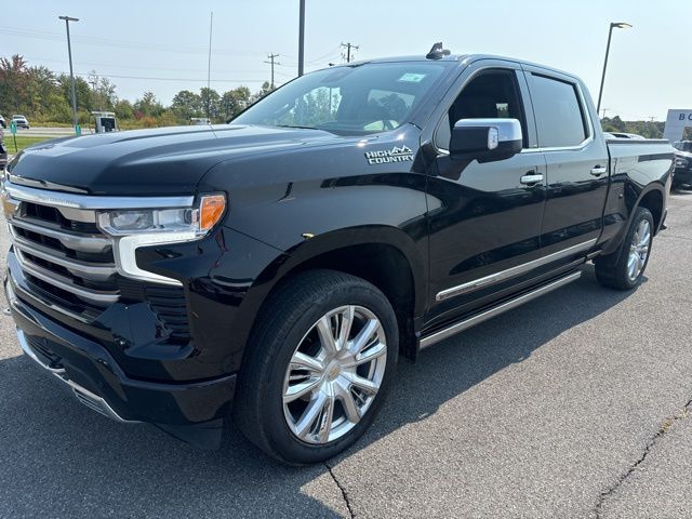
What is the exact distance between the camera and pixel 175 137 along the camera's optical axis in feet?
7.97

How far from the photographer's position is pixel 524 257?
354 centimetres

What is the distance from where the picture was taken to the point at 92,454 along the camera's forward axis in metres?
2.47

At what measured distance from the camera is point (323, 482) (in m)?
2.36

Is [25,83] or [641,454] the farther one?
[25,83]

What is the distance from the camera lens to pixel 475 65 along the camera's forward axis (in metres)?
3.17

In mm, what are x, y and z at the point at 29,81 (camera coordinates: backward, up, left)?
(-53688, 17919, 31861)

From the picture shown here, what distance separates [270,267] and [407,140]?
103 centimetres

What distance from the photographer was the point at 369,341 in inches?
102

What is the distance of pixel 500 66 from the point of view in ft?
11.1

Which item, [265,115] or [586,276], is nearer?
[265,115]

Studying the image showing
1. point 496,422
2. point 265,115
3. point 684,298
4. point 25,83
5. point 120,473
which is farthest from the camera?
point 25,83

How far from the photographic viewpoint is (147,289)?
6.24 feet

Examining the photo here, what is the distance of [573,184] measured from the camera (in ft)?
12.8

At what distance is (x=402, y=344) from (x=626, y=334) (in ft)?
7.46

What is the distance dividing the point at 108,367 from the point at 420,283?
4.92 feet

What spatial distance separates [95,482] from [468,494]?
1.60 meters

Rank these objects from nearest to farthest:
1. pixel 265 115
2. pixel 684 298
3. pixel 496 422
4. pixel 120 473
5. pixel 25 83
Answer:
pixel 120 473, pixel 496 422, pixel 265 115, pixel 684 298, pixel 25 83

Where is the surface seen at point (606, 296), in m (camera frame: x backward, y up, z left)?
(-5.16, -0.36, -2.52)

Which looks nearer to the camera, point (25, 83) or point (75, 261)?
point (75, 261)

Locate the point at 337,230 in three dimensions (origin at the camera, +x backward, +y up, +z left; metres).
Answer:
(-2.25, 0.12, 0.03)

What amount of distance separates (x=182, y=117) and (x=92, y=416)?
116ft

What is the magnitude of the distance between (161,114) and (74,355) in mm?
49330
